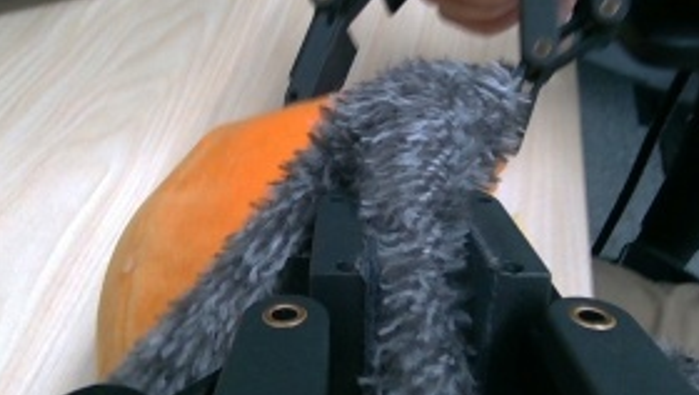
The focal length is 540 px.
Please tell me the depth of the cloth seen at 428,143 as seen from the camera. 9.5 cm
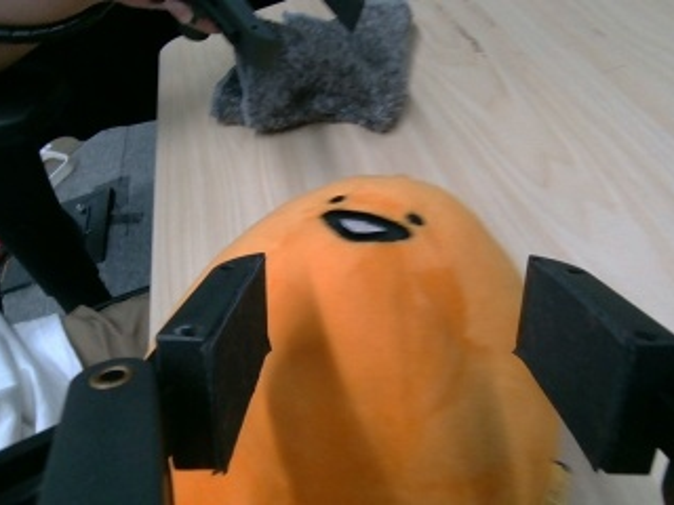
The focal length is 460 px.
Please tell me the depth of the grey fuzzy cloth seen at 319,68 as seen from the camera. 31.2 cm
